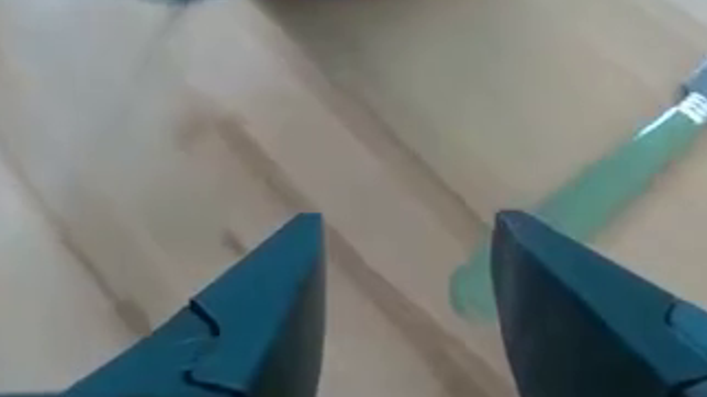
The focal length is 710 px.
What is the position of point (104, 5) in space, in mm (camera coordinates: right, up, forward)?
(-171, 132, 480)

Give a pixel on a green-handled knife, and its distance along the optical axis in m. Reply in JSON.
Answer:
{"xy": [690, 121], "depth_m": 0.235}

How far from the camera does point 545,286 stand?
0.085 meters

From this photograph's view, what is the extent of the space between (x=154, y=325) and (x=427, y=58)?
0.229m

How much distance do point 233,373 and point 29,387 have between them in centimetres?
38.4

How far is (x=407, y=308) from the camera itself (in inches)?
15.01

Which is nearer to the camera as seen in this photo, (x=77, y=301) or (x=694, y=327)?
(x=694, y=327)

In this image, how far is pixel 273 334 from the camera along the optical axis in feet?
0.231

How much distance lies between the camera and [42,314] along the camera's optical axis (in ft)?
1.350

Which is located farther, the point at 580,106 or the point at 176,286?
the point at 176,286

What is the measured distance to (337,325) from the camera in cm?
38.4

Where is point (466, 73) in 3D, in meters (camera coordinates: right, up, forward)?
(0.041, 0.045, 0.255)

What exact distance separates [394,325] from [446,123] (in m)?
0.159

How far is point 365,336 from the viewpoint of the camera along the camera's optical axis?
0.380 m

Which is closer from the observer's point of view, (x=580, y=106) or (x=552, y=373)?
(x=552, y=373)

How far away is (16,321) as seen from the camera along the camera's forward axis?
0.413 meters

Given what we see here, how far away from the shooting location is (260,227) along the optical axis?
1.341ft

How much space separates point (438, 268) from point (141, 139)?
0.198m
